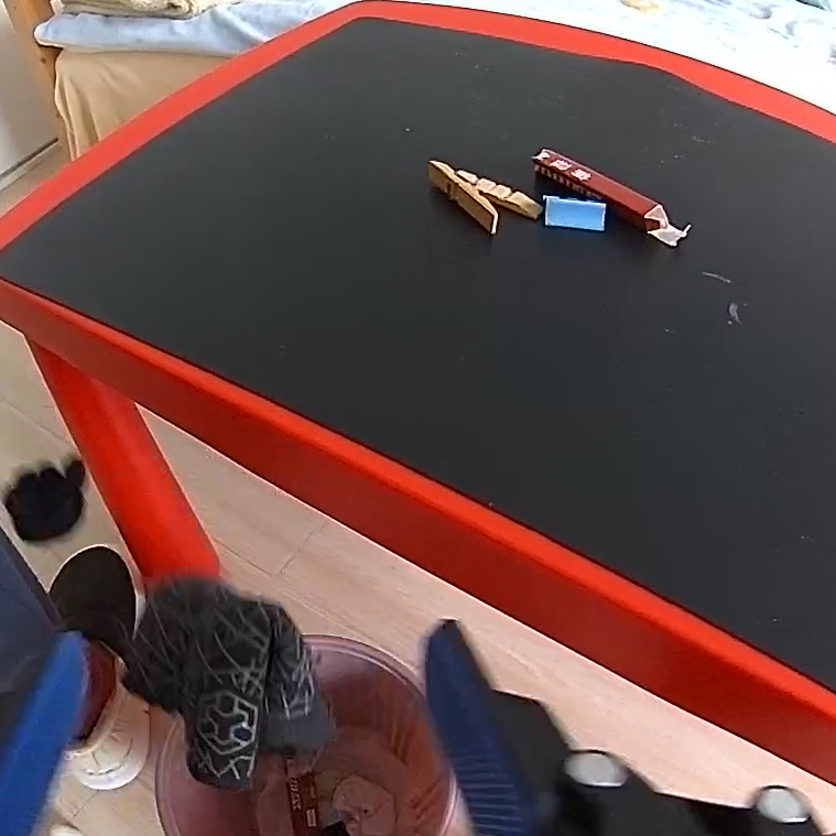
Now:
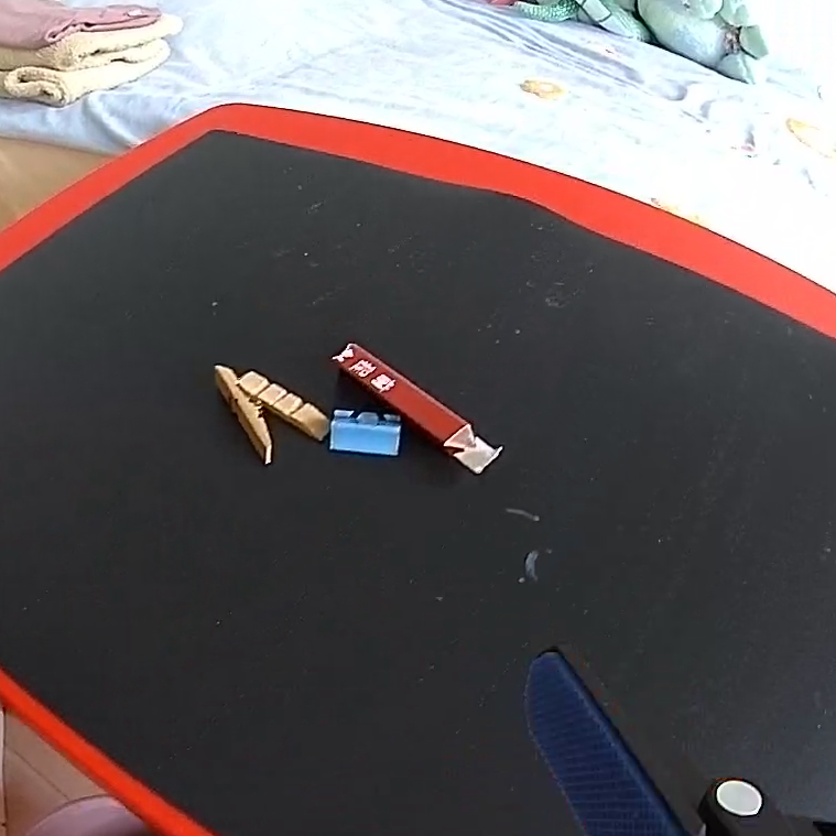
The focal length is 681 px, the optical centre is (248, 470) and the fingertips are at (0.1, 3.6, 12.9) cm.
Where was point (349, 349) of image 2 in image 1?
[545, 153]
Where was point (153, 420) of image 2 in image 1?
[374, 208]
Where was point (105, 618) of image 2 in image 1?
[364, 354]
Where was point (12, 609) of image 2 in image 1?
[264, 353]
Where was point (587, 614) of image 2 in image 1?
[787, 353]
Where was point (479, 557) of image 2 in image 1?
[687, 307]
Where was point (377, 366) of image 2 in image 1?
[572, 164]
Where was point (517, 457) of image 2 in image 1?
[700, 238]
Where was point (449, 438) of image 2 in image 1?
[647, 213]
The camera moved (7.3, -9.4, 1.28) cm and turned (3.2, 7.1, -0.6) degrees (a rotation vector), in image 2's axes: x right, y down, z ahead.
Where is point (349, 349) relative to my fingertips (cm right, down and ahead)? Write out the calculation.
In image 1: (545, 153)
Lens distortion: too large to triangulate
Estimated depth ≈ 33.6 cm
Right of the camera ≈ 5.1 cm
Down from the camera ≈ -6.1 cm
From the fingertips = (right, down, depth) - fingertips = (5.1, -6.1, 33.6) - (0.1, 3.6, 12.9) = (5.0, -9.7, 20.7) cm
Would the fingertips close on that exact spot? no
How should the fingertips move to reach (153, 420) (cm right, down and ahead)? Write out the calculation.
In image 1: (374, 208)
Lens distortion: too large to triangulate
Estimated depth ≈ 33.7 cm
Right of the camera = (x - centre x) × depth / focal length = (153 - 248) × 33.7 / 681 = -4.7 cm
Down from the camera = (y - centre y) × depth / focal length = (420 - 470) × 33.7 / 681 = -2.5 cm
From the fingertips = (right, down, depth) - fingertips = (-4.7, -2.5, 33.7) - (0.1, 3.6, 12.9) = (-4.8, -6.1, 20.8) cm
Would the fingertips close on that exact spot? no
